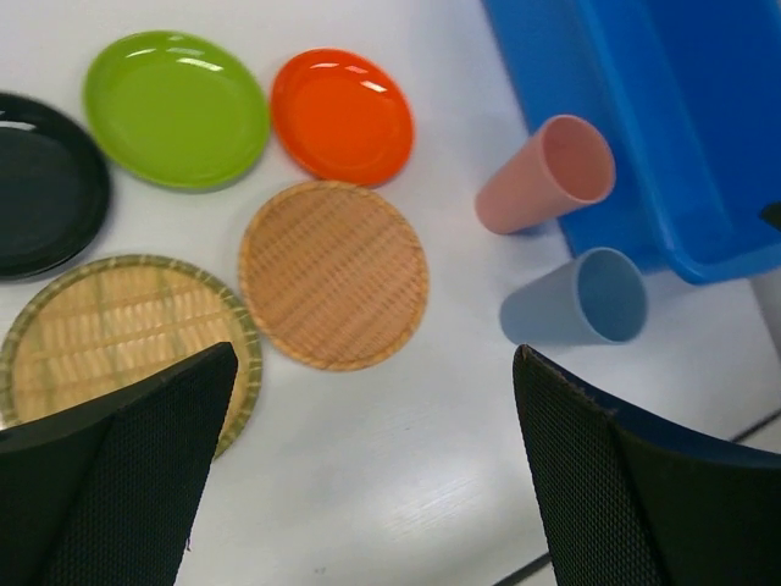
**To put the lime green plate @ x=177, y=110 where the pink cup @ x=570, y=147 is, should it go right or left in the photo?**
right

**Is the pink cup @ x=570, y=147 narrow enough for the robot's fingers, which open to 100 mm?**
yes

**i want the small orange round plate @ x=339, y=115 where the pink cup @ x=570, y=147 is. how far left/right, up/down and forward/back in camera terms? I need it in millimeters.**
229 right, 37 down, 15 back

